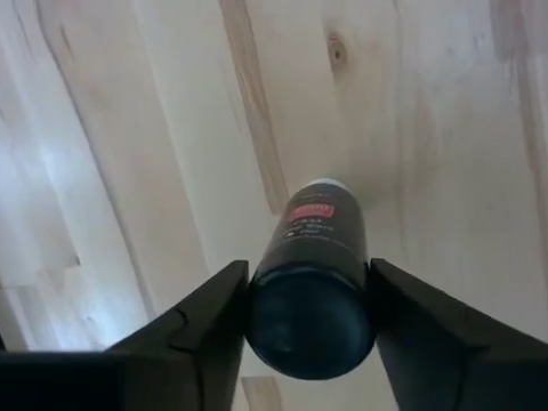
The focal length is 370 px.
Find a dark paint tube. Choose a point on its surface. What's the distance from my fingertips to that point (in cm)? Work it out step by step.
Where the fingertips would meet: at (309, 273), depth: about 11.0 cm
Dark paint tube: at (312, 274), depth: about 8.2 cm
Ahead = object depth - fingertip depth = 8.2 - 11.0 = -2.8 cm
Right of the fingertips: about -0.2 cm
Down from the fingertips: about -0.5 cm
Distance = sqrt(ahead^2 + right^2 + down^2) = sqrt((-2.8)^2 + (-0.2)^2 + (-0.5)^2) = 2.9 cm
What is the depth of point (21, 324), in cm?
26.1
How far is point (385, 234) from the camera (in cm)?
17.5
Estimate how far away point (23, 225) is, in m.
0.235
